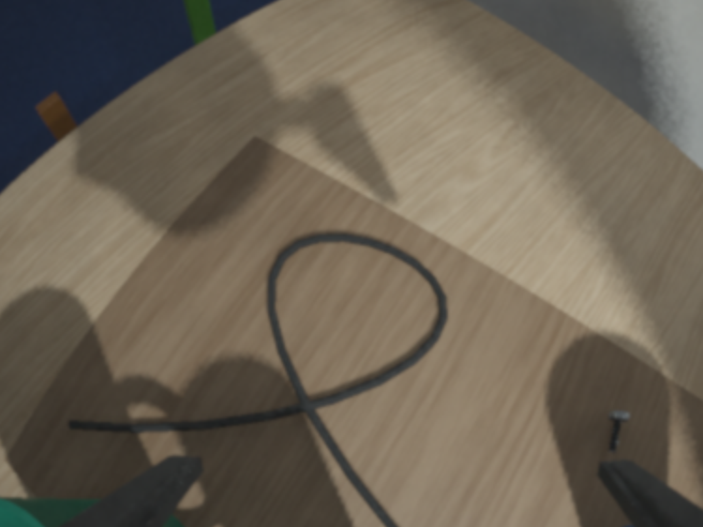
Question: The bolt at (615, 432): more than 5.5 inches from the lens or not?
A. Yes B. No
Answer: A

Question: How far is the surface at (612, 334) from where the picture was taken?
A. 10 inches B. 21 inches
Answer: A

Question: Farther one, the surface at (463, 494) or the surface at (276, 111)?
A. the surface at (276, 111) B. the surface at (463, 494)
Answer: A

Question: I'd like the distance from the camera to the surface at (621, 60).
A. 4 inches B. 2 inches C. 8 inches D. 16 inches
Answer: D

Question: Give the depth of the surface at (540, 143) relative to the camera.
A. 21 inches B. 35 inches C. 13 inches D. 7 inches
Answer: C

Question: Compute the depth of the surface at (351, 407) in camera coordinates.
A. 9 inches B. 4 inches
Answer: A

